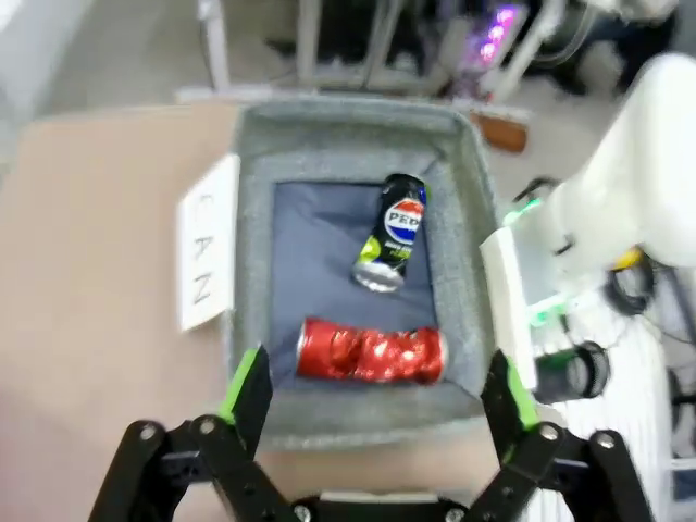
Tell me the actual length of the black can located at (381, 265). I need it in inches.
4.6 inches

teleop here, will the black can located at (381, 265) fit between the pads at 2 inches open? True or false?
True

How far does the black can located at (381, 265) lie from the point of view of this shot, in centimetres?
34.3 centimetres

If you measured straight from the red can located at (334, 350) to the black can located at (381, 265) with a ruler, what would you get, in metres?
0.084 metres

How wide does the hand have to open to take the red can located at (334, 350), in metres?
0.045 metres

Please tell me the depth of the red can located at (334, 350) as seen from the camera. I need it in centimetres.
31.4 centimetres

